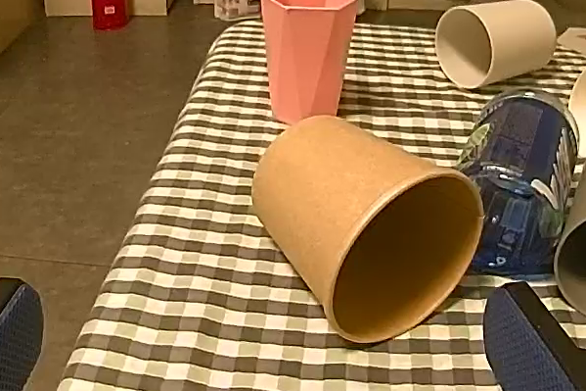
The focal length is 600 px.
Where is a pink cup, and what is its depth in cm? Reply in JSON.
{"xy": [308, 20], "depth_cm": 39.5}
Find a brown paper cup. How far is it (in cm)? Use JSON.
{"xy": [389, 254], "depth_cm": 30.7}
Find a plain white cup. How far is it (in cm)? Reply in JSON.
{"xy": [498, 41], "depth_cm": 46.8}
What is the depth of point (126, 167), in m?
1.296
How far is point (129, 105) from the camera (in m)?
1.532
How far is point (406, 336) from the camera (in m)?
0.270
